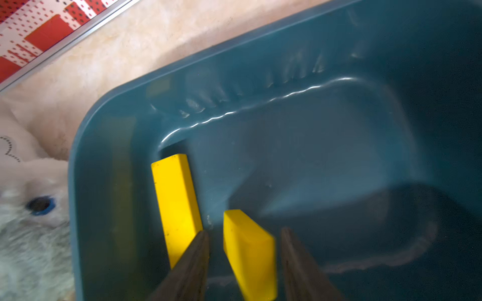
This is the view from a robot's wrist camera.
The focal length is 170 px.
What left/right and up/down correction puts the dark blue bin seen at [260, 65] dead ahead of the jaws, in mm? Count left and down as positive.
[-11, -83]
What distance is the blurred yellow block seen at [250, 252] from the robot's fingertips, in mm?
12
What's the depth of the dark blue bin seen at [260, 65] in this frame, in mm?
116
